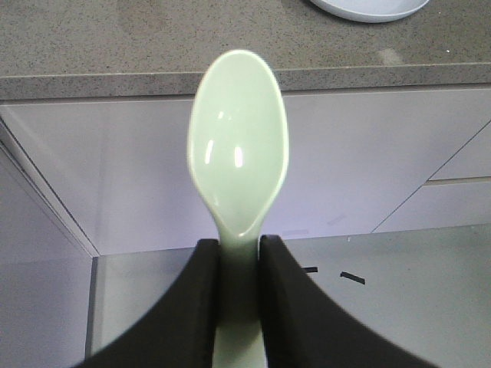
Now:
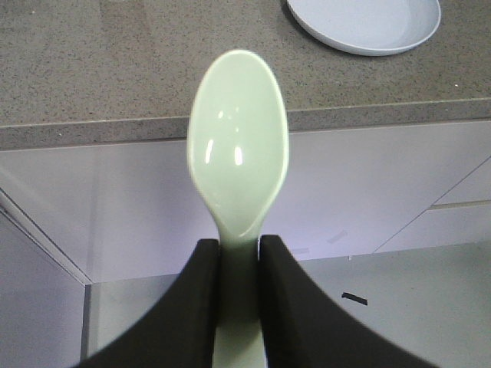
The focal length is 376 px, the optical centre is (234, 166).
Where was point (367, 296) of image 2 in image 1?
[365, 275]
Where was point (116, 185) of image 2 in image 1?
[127, 145]
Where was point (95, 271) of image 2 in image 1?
[102, 241]
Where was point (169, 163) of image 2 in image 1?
[178, 123]
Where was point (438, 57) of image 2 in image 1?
[431, 26]
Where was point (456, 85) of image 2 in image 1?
[447, 51]
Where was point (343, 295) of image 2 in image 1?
[341, 274]
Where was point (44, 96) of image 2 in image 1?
[65, 51]
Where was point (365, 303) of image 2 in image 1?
[363, 282]
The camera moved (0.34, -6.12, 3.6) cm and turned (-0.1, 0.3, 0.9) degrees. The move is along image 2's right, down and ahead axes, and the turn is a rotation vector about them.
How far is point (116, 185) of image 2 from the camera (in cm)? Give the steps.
Match in image 1: (127, 145)
Lens distortion: small
Without the rotation = (127, 145) rotated by (0.1, -0.3, -0.9) degrees = (125, 146)
Disparity in y = 146 - 185 = -39 px
Pixels from centre = 146 - 166 = -20 px
Depth = (focal length * move down - pixels from centre * move ahead) / disparity = (376 * (-6.12) - (-20) * 3.6) / (-39) = (-2301.12 - (-72)) / (-39) = -2229.12 / (-39) = 57.2 cm
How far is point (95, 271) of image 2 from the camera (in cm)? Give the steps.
Match in image 1: (102, 241)
Lens distortion: small
Without the rotation = (102, 241) rotated by (0.1, -0.3, -0.9) degrees = (101, 243)
Disparity in y = 243 - 271 = -28 px
Pixels from centre = 243 - 166 = 77 px
Depth = (focal length * move down - pixels from centre * move ahead) / disparity = (376 * (-6.12) - 77 * 3.6) / (-28) = (-2301.12 - 277.2) / (-28) = -2578.32 / (-28) = 92.1 cm
